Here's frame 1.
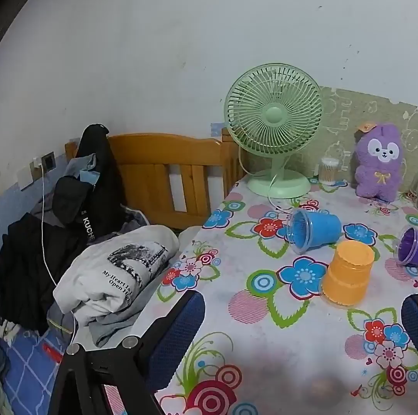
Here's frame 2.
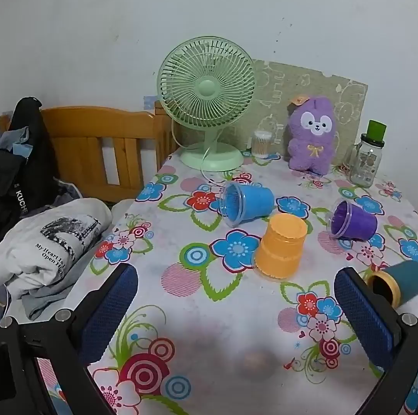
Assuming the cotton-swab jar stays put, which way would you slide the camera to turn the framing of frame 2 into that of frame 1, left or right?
left

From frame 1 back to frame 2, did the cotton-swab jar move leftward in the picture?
yes

